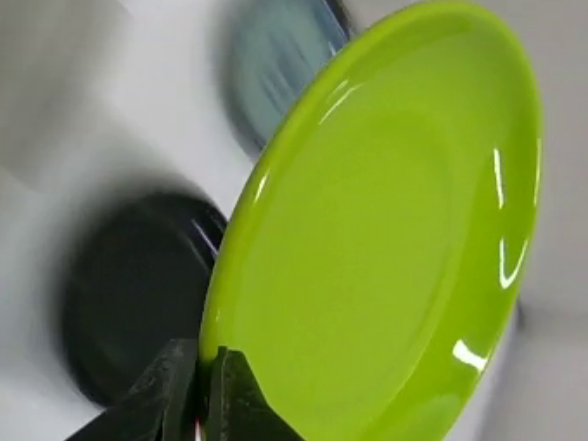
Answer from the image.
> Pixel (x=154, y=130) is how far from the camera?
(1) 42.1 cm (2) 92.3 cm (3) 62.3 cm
(1) 42.1 cm
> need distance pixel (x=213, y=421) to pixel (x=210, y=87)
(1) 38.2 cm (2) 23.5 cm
(1) 38.2 cm
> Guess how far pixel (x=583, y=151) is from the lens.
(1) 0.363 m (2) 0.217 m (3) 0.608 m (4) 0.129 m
(3) 0.608 m
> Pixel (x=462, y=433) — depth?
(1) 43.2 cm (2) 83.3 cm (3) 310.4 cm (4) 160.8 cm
(2) 83.3 cm
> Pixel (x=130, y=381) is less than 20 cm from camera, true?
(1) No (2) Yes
(1) No
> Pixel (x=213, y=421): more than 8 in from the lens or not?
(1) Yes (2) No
(2) No
